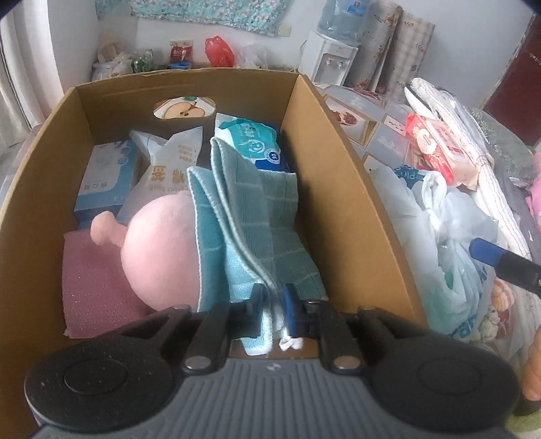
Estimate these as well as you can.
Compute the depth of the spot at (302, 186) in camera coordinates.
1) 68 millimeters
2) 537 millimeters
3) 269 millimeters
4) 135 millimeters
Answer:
3
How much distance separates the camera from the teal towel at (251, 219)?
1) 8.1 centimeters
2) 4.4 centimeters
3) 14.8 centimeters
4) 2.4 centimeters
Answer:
3
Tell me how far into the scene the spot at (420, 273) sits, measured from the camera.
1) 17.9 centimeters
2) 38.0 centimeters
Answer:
1
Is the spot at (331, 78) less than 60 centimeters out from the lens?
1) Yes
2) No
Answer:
2
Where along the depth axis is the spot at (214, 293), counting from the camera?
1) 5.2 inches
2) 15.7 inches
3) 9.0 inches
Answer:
1
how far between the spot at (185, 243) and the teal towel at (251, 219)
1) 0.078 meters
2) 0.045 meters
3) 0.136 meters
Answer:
2
